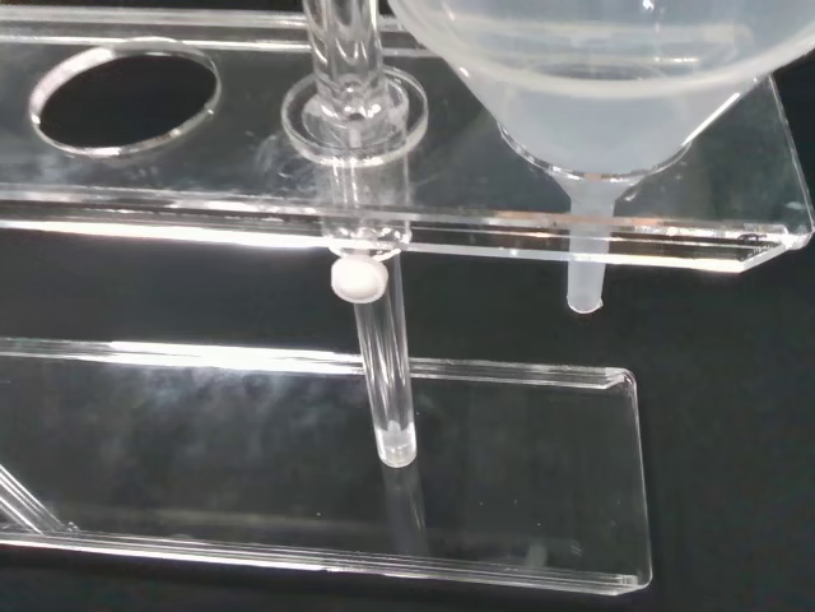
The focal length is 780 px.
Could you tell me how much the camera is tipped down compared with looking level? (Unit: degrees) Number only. 50
